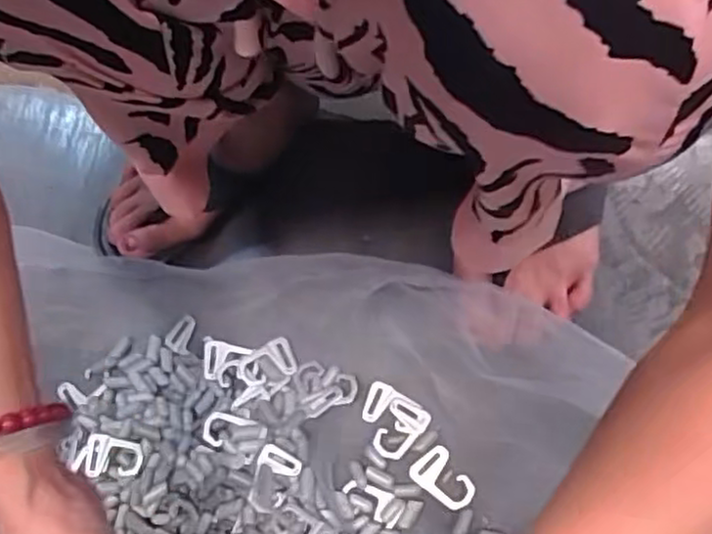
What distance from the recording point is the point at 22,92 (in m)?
0.621

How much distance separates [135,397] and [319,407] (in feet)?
0.451

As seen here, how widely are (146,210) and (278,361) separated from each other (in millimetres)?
162

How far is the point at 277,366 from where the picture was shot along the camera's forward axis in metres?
0.515

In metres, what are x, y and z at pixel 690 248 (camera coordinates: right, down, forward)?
(0.248, -0.013, 0.547)

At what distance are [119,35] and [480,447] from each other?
357mm

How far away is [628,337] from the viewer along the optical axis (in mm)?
522

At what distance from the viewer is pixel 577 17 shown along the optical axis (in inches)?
6.66

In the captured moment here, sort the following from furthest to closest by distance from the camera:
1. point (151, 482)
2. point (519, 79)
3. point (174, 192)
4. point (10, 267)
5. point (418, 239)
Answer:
1. point (418, 239)
2. point (151, 482)
3. point (174, 192)
4. point (10, 267)
5. point (519, 79)

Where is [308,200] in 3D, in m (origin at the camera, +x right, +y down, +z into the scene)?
(-0.040, -0.055, 0.579)

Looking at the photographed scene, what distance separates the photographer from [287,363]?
516mm

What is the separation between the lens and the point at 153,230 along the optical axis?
54.4 cm

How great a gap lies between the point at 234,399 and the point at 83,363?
0.126m

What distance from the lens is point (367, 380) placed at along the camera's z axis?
1.681 feet

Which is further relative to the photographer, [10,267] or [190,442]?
[190,442]

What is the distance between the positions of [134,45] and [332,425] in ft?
1.056

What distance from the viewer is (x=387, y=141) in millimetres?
598

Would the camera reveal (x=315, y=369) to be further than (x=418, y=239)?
No

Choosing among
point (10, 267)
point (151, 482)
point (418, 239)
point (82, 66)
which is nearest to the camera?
point (82, 66)

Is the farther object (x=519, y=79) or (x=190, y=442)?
(x=190, y=442)

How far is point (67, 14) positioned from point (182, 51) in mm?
54

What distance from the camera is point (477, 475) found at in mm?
479

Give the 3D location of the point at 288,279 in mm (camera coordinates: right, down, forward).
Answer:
(-53, 10, 534)
